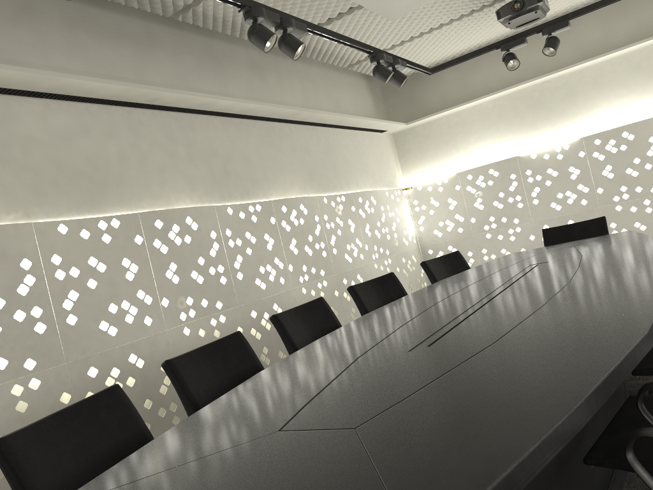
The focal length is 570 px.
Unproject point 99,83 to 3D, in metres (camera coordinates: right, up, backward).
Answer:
(-1.11, 0.78, -2.75)

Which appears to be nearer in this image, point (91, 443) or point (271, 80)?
point (91, 443)

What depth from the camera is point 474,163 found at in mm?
5791

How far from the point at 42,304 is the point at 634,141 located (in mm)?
4736

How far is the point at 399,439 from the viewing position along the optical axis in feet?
3.05

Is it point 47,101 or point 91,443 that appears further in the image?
point 47,101

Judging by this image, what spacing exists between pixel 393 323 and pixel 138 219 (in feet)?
5.36

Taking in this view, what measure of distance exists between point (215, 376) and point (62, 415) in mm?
629

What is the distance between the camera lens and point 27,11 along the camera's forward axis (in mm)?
2807

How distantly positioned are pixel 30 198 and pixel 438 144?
4.29m

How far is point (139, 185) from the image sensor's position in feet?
10.4

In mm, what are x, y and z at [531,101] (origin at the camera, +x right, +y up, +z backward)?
(1969, 1375, -5431)

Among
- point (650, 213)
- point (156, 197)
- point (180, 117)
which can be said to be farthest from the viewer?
point (650, 213)

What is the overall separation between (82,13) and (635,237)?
3201 millimetres

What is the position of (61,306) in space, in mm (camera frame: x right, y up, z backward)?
(-1207, -280, -2576)

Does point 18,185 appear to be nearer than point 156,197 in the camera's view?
Yes

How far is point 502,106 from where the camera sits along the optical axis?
5.57 m

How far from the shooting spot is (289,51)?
103 inches

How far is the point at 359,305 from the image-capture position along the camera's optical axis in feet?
9.90

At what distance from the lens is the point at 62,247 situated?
2.65 m

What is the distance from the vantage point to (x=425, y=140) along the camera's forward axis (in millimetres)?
6036

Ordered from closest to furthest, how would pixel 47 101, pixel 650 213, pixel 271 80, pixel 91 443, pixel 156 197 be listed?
pixel 91 443
pixel 47 101
pixel 156 197
pixel 271 80
pixel 650 213

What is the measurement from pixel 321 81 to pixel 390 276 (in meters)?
2.50
